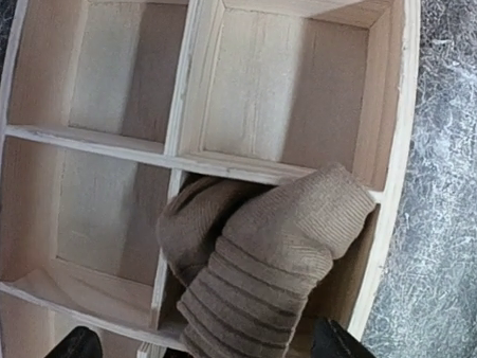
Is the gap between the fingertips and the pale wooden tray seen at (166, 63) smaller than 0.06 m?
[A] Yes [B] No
[B] No
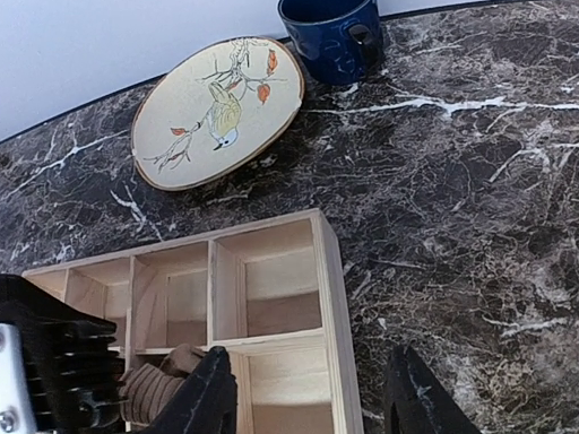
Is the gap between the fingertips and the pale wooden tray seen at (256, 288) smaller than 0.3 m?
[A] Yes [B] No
[A] Yes
